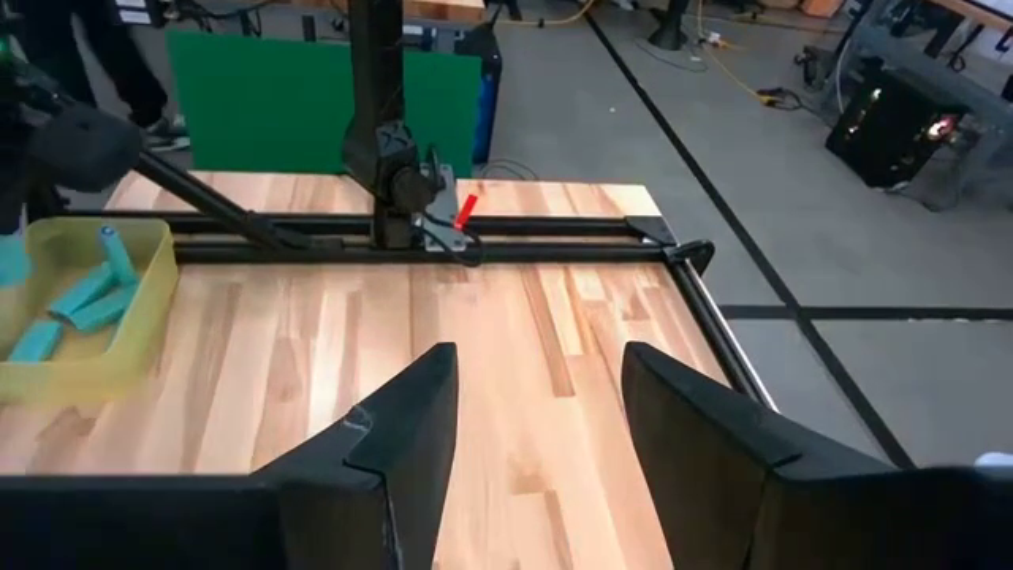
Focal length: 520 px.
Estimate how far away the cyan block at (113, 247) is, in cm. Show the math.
Physical span ≈ 6.1 cm
Edge pixels: (105, 227), (129, 284)
Span in pixels = √((129 − 105)² + (284 − 227)²) = 62 px
Depth = focal length × physical span ÷ span in pixels = 520 × 6.1 ÷ 62 = 51.2 cm
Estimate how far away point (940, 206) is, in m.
2.746
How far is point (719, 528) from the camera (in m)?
0.072
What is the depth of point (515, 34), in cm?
378.1
